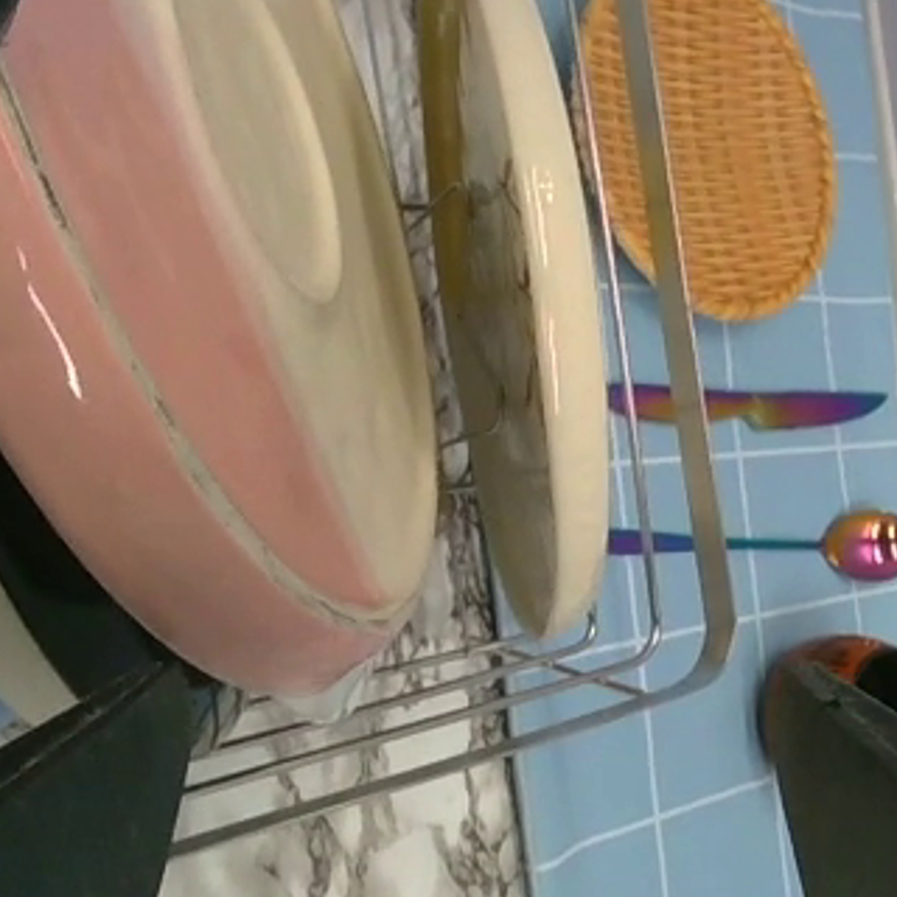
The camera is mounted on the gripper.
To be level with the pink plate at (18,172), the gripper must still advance 22 mm.
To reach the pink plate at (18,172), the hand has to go left.
